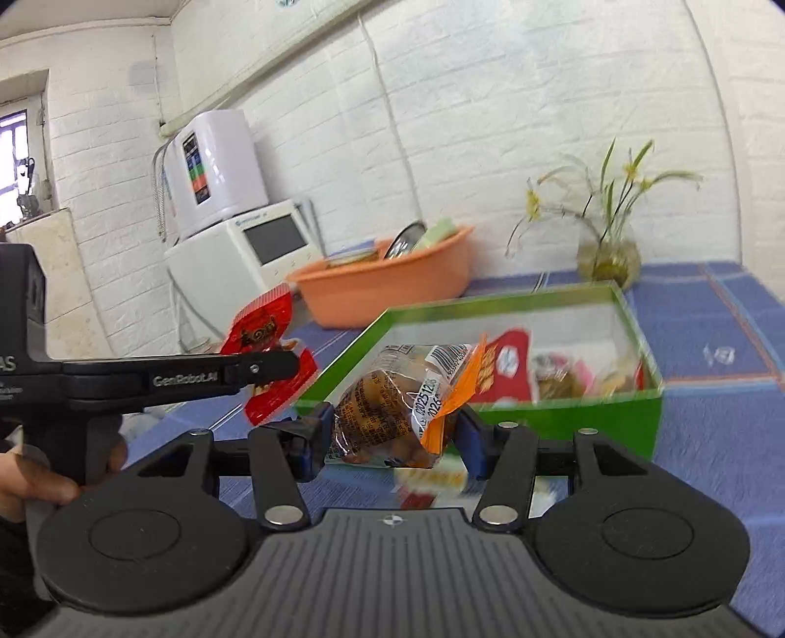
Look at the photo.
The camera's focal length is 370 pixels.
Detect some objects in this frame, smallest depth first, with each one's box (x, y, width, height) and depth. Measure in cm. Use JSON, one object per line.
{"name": "red snack package", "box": [472, 329, 59, 74], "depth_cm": 28.4}
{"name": "green box", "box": [295, 283, 367, 176], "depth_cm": 37.0}
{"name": "glass vase", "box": [576, 224, 65, 66], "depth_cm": 47.7}
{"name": "yellow flower", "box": [526, 188, 15, 32], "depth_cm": 55.6}
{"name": "metal bowl", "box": [384, 221, 42, 38], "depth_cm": 56.8}
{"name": "orange plastic basin", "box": [287, 226, 186, 102], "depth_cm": 59.7}
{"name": "white water heater", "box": [164, 109, 105, 132], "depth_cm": 73.9}
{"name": "white microwave", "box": [165, 201, 157, 137], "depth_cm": 82.2}

